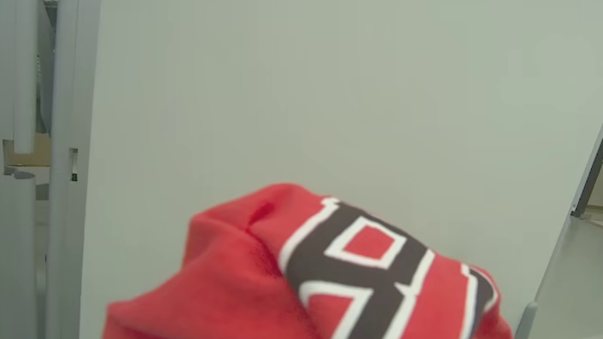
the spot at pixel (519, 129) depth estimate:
754mm
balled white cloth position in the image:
Not visible
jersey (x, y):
(359, 281)
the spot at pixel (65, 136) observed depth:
468mm
